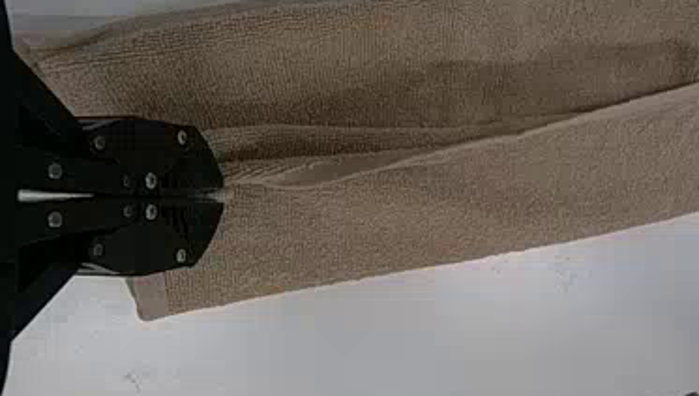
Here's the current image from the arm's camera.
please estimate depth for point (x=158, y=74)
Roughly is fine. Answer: Approx. 200 millimetres
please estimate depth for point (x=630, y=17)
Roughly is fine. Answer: Approx. 252 millimetres
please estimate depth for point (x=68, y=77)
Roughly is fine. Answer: Approx. 190 millimetres
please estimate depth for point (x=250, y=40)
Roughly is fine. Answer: Approx. 205 millimetres
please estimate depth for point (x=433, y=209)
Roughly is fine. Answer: Approx. 269 millimetres
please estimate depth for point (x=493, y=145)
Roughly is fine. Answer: Approx. 261 millimetres
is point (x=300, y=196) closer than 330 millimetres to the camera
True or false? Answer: True
